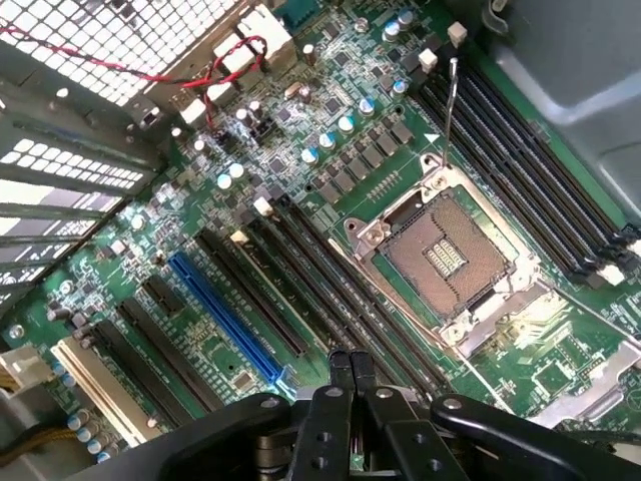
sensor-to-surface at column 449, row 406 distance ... 101 millimetres
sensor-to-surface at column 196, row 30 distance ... 181 millimetres
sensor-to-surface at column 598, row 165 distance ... 207 millimetres
